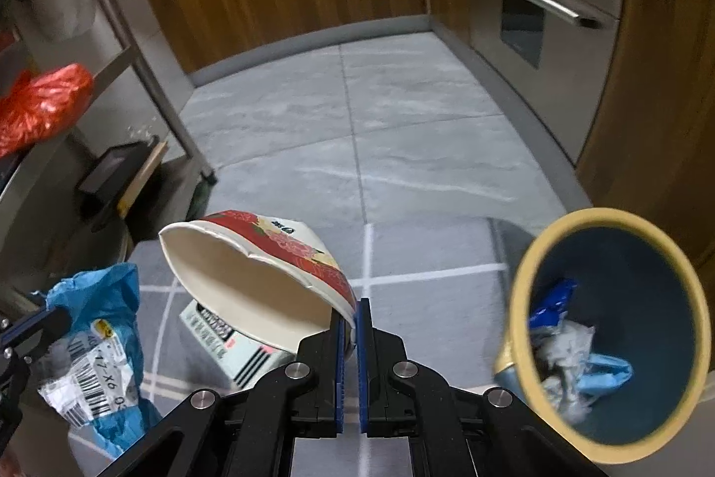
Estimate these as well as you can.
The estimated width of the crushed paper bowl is 5.2 cm.
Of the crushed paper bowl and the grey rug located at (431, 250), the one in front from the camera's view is the crushed paper bowl.
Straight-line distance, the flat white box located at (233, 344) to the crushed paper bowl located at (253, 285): 18.1 cm.
